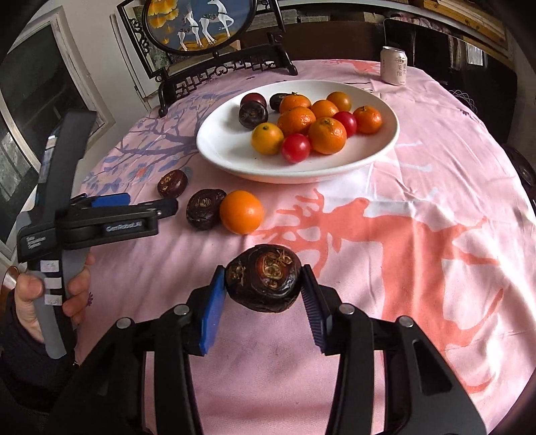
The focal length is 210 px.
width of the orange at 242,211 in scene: 4 cm.
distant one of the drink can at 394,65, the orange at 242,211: The drink can.
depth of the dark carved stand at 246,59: 45 cm.
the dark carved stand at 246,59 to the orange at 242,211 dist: 52 cm.
